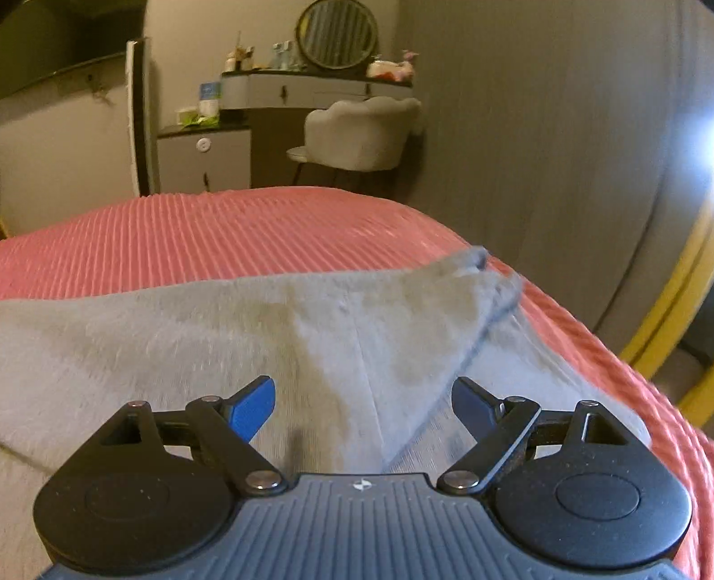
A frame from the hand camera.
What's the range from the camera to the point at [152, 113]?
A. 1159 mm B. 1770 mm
A
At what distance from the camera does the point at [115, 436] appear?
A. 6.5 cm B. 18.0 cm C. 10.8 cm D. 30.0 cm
A
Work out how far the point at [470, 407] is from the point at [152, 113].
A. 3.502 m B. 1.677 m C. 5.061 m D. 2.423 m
B
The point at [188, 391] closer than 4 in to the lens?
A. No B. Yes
A
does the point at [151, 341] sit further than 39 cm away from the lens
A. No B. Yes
A
